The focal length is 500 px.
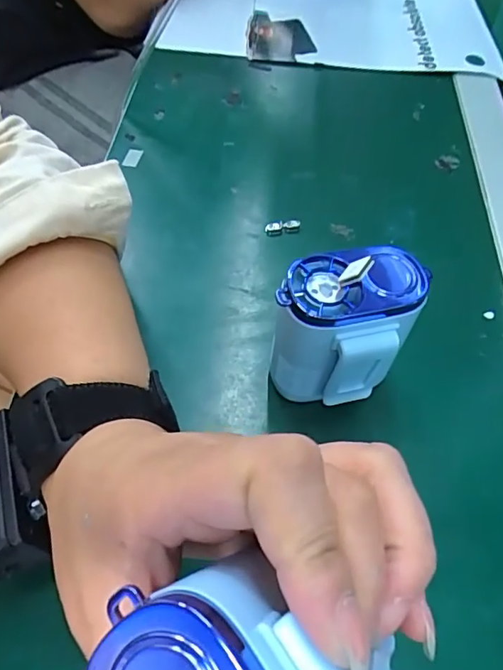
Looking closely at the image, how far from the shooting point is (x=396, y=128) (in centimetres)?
45.1

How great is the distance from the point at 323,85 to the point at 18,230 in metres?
0.353

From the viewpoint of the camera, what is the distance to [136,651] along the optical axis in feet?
0.322

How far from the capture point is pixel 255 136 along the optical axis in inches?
16.77

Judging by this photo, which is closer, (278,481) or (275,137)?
(278,481)

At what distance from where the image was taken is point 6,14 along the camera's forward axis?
599 mm

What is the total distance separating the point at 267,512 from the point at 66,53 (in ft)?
2.340

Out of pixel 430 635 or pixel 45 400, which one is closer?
pixel 430 635

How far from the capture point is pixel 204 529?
122 mm

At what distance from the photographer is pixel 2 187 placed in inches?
10.02

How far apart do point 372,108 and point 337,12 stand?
26.4 cm

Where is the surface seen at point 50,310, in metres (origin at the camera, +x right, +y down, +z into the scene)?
(-0.090, -0.010, 0.224)

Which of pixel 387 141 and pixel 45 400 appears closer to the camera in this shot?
pixel 45 400

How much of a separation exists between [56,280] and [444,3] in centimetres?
73.2

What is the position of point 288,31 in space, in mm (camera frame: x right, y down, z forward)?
(39, -321, 546)

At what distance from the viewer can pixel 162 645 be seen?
9.7 cm

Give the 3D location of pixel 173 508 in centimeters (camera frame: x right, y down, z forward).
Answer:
(-1.9, 4.2, 11.9)

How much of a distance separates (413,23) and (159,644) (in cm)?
64.0

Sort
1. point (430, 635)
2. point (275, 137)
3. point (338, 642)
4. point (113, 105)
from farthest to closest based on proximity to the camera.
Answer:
1. point (113, 105)
2. point (275, 137)
3. point (430, 635)
4. point (338, 642)

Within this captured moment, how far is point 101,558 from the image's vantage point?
136 mm

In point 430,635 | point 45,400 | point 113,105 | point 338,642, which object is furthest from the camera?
point 113,105

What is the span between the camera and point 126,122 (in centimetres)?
42.4

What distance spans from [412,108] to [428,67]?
0.332ft
